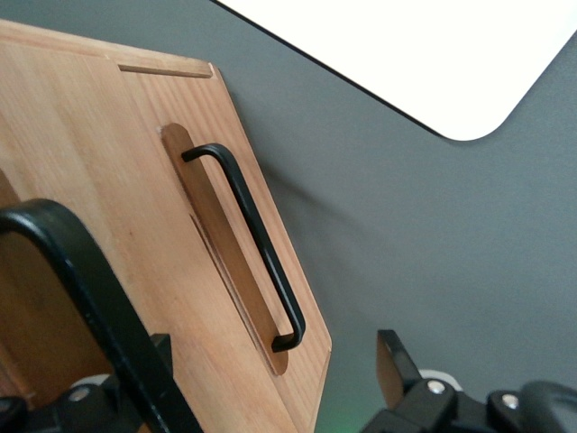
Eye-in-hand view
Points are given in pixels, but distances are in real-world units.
Q1. For the log: distance between pixel column 266, row 295 and pixel column 378, row 391? Round it. Spell it out.
A1. Ten inches.

Q2. Give the depth of pixel column 534, row 231 relative to the camera. Round it. Spell it out.
A2. Thirteen inches.

Q3. depth of pixel column 378, row 391 relative to pixel column 411, row 203, how much more
Round it. Spell it out.
A3. Four inches.

Q4. Depth of pixel column 485, row 159 from the viewer? Round it. Spell it out.
A4. Twelve inches.

Q5. Not the pixel distance, the real one: how far is pixel column 485, row 159 from pixel column 534, row 231? Round it. Spell it out.
A5. Three inches.

Q6. Guess how far pixel column 381, row 99 is from the lens. Round it. Spell it out.
A6. Thirteen inches.

Q7. Are the camera and pixel column 266, row 295 less than 20 inches apart? Write 1 for yes and 0 for no.
A7. 1

Q8. Depth of pixel column 543, row 162 from the viewer? Round it. Spell it out.
A8. Twelve inches.

